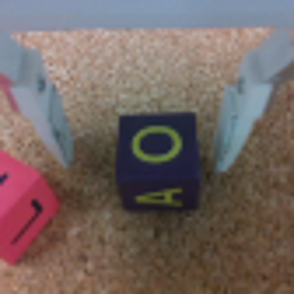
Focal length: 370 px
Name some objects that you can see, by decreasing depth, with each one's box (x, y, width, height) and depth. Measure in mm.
- red letter block: [0, 150, 60, 112]; 155 mm
- dark purple letter block: [116, 112, 84, 98]; 155 mm

